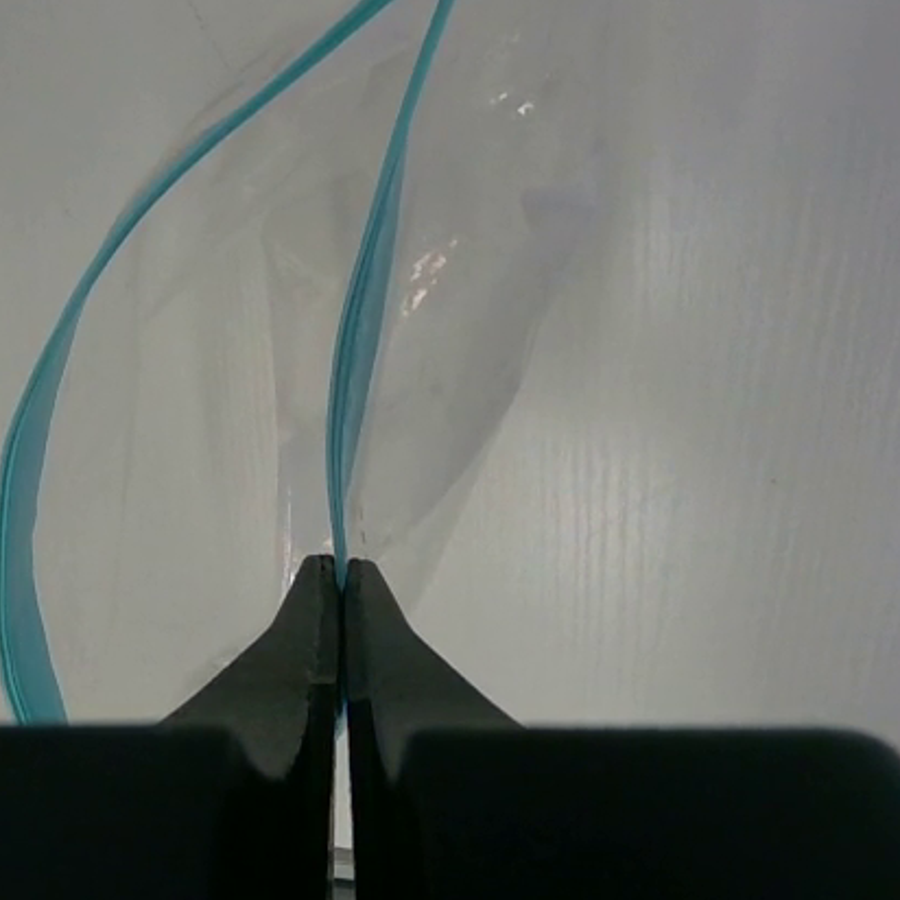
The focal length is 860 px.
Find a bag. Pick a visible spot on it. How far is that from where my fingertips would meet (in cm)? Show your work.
Where the fingertips would meet: at (341, 579), depth ≈ 14.9 cm
Bag: at (413, 147), depth ≈ 25.7 cm
Ahead = object depth − fingertip depth = 25.7 − 14.9 = 10.8 cm
Right of the fingertips ≈ 2.0 cm
Down from the fingertips ≈ -11.6 cm
Total distance = √(ahead² + right² + down²) = √(10.8² + 2.0² + (-11.6)²) = 16.0 cm
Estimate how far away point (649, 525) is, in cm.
27.9
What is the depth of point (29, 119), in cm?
28.1
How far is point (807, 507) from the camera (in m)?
0.266
